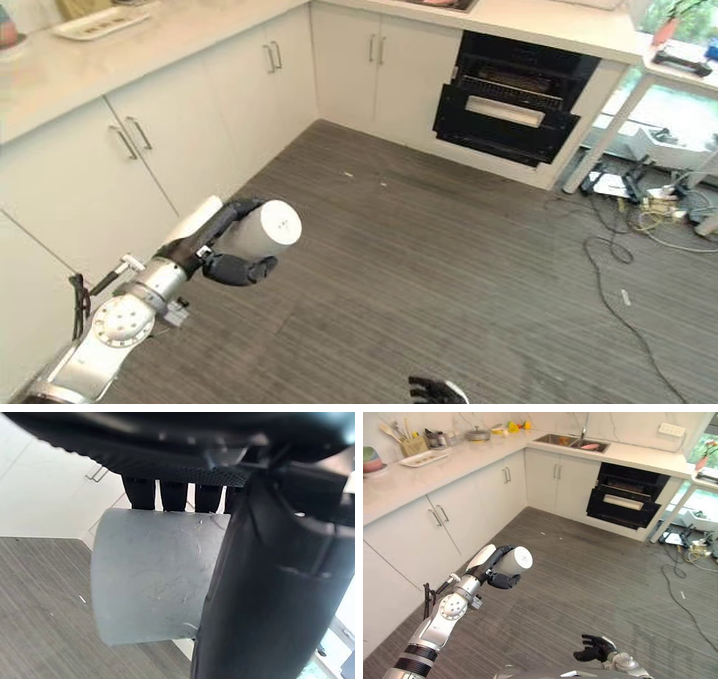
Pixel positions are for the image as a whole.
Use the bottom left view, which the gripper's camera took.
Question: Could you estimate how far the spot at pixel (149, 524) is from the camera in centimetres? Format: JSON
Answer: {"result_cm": 11}

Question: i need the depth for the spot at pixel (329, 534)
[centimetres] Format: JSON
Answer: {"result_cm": 5}

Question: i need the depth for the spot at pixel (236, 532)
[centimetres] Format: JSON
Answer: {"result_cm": 6}

